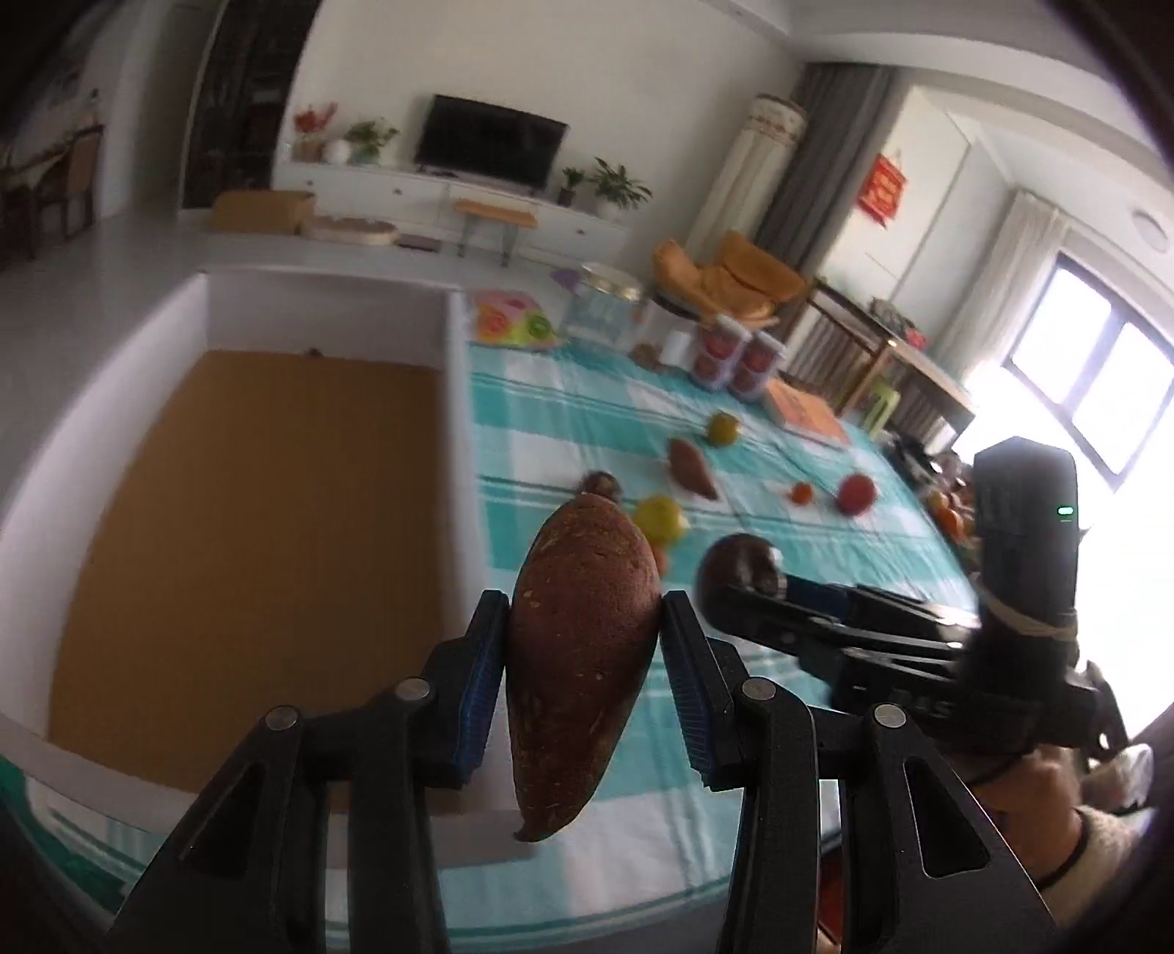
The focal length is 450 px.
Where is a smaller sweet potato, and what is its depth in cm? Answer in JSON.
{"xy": [690, 472], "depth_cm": 48.0}
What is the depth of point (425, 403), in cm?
42.8
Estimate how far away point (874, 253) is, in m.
2.147
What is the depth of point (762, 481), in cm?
57.4
